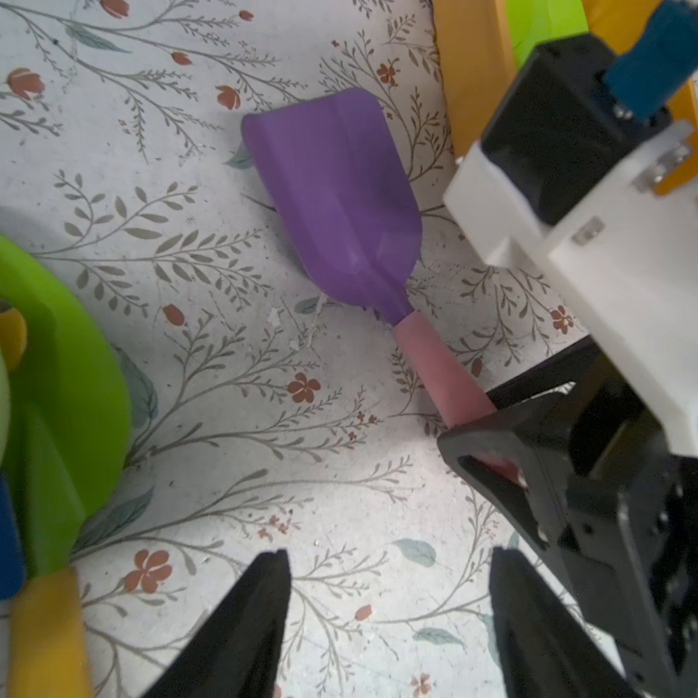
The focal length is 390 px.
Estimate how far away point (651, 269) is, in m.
0.101
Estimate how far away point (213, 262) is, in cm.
17.4
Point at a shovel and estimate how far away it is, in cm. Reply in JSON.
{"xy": [321, 146], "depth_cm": 17.7}
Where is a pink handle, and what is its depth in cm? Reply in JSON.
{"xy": [460, 401], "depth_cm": 18.0}
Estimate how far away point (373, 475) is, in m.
0.190
